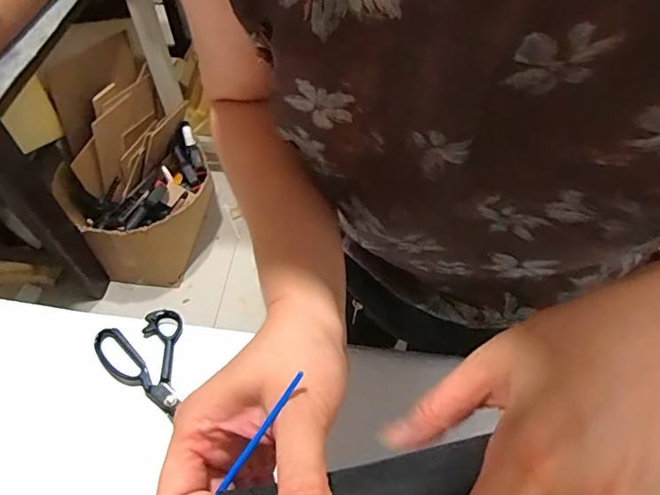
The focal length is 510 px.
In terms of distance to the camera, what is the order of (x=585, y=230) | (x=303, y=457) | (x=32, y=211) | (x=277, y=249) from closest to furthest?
1. (x=303, y=457)
2. (x=585, y=230)
3. (x=277, y=249)
4. (x=32, y=211)

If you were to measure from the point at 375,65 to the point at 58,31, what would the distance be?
106.5 cm

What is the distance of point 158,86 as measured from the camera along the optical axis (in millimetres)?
1412

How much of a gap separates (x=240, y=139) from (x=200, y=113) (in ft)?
4.28

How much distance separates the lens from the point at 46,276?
4.798ft

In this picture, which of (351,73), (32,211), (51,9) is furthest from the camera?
(32,211)

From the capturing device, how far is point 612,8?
178 millimetres

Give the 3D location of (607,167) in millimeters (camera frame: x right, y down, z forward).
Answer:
(122, -35, 234)

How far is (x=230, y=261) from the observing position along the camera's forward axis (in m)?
1.52

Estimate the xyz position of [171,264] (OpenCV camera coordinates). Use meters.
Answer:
(-0.480, 0.053, 1.493)

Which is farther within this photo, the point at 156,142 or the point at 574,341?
the point at 156,142

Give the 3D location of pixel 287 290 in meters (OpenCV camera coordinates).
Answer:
(-0.024, 0.024, 0.278)

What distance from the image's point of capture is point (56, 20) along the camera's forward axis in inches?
40.68

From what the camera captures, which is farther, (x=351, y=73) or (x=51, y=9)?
(x=51, y=9)

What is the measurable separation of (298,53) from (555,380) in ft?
0.57

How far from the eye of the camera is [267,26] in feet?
0.79

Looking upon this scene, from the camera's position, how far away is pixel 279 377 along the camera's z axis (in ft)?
0.75

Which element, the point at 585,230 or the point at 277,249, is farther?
the point at 277,249

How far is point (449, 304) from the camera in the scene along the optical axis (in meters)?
0.44

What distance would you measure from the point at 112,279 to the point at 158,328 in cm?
94.4

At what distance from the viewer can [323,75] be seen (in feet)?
0.79

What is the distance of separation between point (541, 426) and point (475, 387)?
0.04 metres

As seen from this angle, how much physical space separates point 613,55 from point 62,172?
4.380ft
